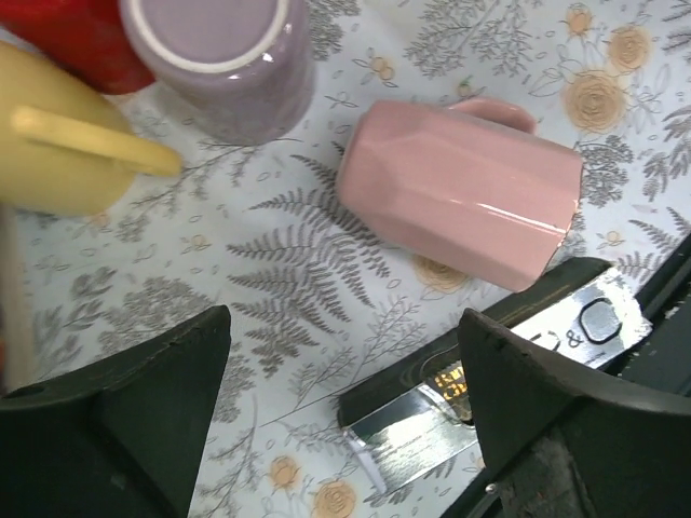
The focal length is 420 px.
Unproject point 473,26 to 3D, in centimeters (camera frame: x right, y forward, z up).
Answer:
(8.3, 27.5, 15.6)

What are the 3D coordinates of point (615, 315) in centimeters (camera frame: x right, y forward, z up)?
(15.5, 24.0, -3.0)

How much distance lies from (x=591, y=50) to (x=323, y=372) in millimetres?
279

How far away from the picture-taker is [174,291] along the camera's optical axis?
0.271m

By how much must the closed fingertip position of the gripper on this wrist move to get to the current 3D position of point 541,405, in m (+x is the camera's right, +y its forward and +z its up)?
(0.041, -0.064, -0.010)

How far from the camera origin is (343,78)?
273 mm

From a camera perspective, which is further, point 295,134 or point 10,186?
point 295,134

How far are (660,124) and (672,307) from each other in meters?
0.124

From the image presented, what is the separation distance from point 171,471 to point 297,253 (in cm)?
18.2

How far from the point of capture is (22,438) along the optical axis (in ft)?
0.182

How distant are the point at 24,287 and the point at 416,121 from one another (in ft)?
0.862

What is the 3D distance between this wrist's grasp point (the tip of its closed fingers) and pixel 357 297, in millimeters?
127

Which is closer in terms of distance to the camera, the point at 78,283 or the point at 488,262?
the point at 488,262

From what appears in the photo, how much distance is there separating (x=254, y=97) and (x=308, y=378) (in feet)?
0.566

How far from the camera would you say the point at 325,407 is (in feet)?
0.906

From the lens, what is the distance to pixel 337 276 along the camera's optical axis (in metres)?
0.275

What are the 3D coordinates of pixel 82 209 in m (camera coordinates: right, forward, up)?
(-0.162, 0.255, 0.033)

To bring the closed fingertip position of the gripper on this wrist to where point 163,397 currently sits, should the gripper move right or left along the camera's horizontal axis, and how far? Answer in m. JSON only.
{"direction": "left", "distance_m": 0.041}

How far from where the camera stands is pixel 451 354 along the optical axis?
0.249 metres

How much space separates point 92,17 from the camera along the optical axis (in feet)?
0.653

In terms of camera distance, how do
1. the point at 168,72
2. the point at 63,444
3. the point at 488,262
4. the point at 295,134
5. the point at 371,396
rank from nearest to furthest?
the point at 63,444, the point at 168,72, the point at 488,262, the point at 371,396, the point at 295,134

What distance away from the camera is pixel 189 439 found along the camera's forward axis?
113 millimetres

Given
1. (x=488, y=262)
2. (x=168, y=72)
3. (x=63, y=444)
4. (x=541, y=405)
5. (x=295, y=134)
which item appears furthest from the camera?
(x=295, y=134)

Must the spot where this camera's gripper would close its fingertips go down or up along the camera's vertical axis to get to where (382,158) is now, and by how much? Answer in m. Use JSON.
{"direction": "up", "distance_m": 0.070}

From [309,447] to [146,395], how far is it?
0.210 meters

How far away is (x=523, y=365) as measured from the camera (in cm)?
9.4
